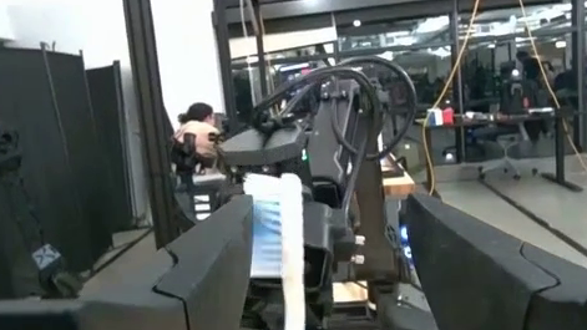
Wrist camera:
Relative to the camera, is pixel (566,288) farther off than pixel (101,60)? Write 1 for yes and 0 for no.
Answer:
0
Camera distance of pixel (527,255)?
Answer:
7 centimeters
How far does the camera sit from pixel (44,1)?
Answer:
345 centimeters
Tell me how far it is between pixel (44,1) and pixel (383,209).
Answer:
394 centimeters
